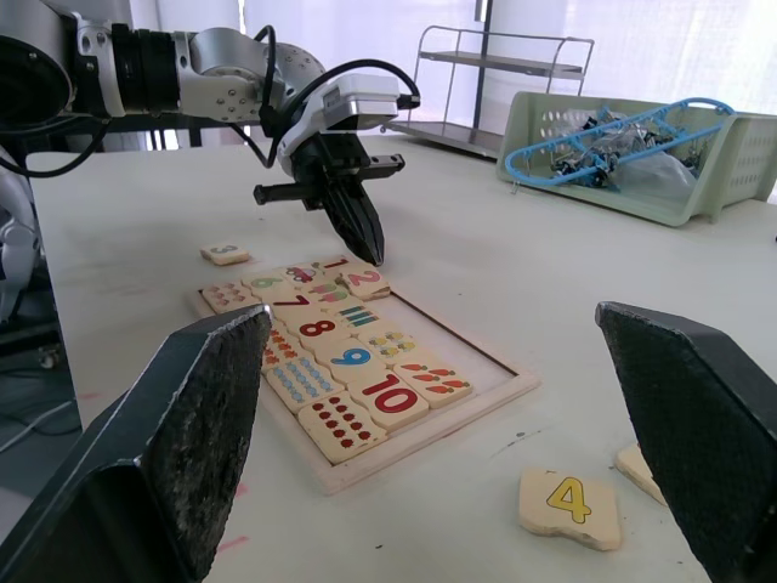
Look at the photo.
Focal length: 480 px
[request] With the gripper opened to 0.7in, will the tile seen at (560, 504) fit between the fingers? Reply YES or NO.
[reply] NO
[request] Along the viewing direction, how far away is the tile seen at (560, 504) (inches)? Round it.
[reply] Around 7in.
